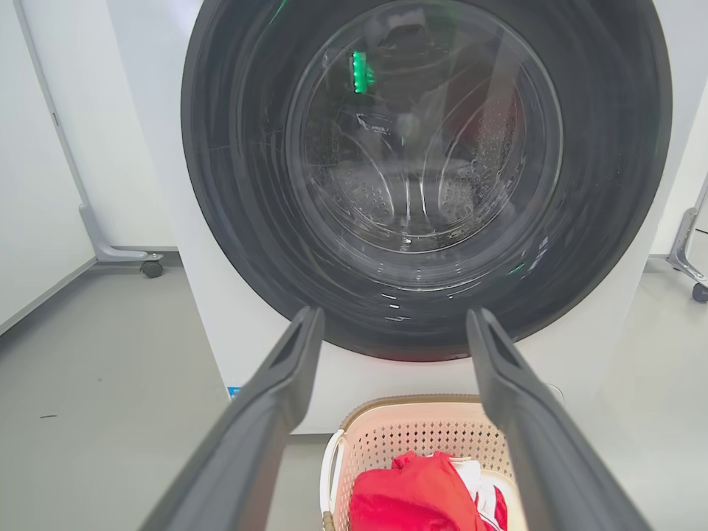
Work out how far the point at (x=678, y=464) is from the camera's viewpoint. Roughly is fine.
512 millimetres
Work out how far the point at (x=103, y=96) is from the camera's viewpoint. Roughly is fine.
993 millimetres
Work out how far the point at (x=102, y=45) is from the camera's viewpoint. Roughly is fine.
925 millimetres
Work out how far the point at (x=44, y=71) is from the camera's viewpoint. Roughly is fine.
970 millimetres
Work out how far the point at (x=85, y=178) is from the camera's viewpoint. Roughly is fine.
1125 millimetres
Work out how far the point at (x=14, y=364) is from the camera's viewpoint. Roughly is fine.
859 millimetres
How far is the point at (x=646, y=373) from me, looking through this camera? Roughly is fine.
689 millimetres
